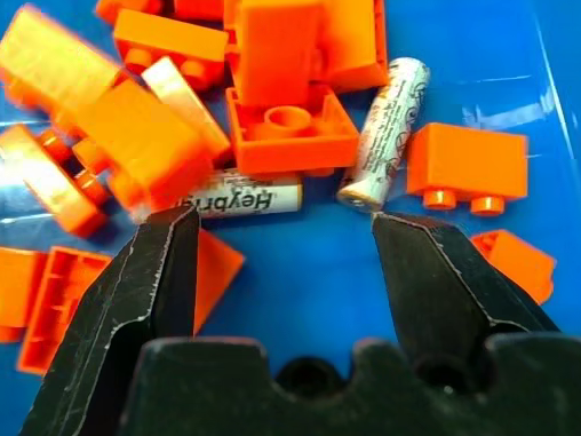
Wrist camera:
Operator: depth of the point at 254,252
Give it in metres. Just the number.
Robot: 0.126
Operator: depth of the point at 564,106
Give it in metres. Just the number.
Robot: 0.155
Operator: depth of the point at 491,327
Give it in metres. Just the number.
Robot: 0.069
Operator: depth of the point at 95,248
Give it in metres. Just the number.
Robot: 0.117
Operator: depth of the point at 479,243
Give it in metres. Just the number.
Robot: 0.138
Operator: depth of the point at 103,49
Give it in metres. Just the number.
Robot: 0.127
